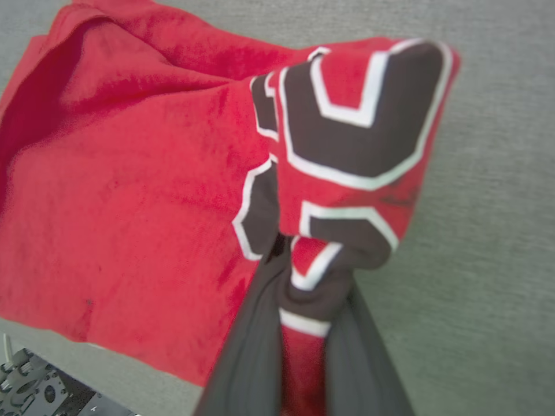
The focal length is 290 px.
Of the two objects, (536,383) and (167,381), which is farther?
(167,381)

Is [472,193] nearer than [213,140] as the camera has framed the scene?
Yes

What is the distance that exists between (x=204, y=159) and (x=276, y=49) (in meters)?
0.062

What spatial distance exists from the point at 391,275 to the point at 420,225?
0.079ft

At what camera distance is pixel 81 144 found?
16.2cm

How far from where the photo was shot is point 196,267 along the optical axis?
0.438 ft

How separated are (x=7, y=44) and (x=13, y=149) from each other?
0.360ft

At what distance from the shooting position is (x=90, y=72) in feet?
0.495

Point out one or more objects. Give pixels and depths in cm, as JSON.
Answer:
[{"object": "garment", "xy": [103, 184], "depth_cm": 15.6}]

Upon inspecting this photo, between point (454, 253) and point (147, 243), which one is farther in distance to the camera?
point (147, 243)

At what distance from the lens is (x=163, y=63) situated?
14.1cm

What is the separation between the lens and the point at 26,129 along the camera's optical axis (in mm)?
175

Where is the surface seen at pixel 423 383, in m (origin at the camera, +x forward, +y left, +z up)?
(0.110, -0.060, -0.073)

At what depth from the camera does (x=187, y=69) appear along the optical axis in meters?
0.140

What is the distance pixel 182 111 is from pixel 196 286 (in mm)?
83

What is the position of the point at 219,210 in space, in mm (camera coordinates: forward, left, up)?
(137, 27, -1)

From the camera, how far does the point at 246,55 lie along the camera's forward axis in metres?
0.133

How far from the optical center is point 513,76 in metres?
0.105
